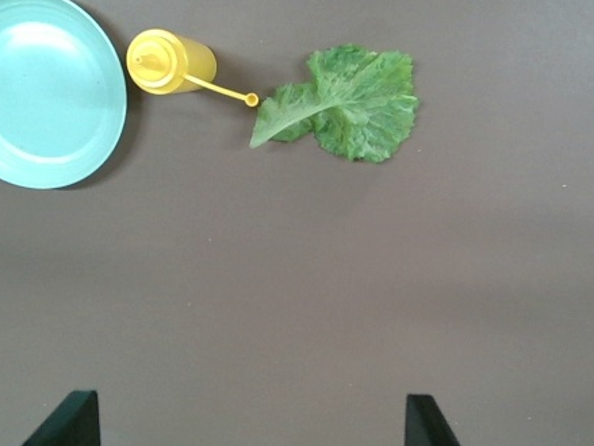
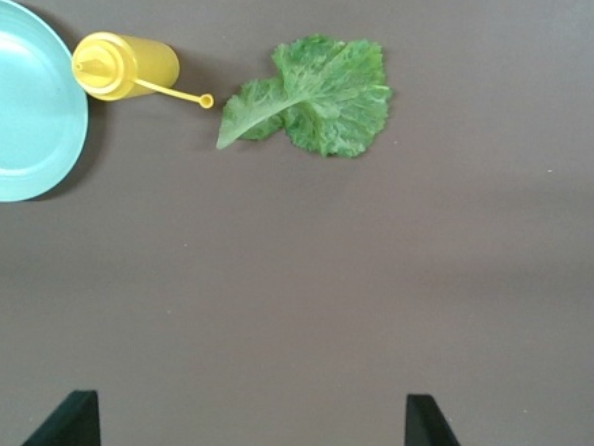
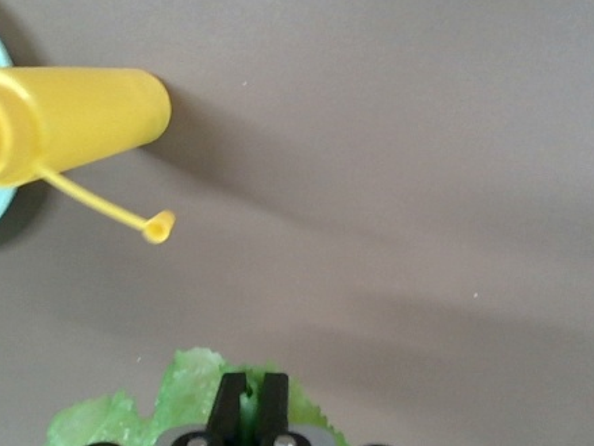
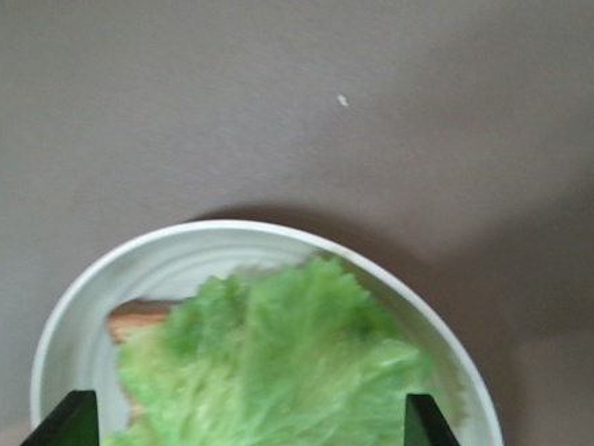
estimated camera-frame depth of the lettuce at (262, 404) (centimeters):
18.5
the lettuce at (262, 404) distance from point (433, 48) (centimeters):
14.2
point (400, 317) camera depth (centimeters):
19.3
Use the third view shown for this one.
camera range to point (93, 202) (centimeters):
20.4
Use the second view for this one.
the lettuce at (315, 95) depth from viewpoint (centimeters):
49.1
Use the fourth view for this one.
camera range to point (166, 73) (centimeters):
21.4
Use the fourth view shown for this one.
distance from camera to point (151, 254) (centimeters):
20.8
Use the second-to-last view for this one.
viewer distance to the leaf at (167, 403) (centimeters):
16.8
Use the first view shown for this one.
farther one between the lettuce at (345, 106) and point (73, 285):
point (73, 285)
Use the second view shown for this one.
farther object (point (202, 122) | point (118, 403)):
point (118, 403)
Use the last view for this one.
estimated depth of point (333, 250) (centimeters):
18.8
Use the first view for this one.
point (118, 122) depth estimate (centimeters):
52.7
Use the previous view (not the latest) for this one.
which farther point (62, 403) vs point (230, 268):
point (62, 403)
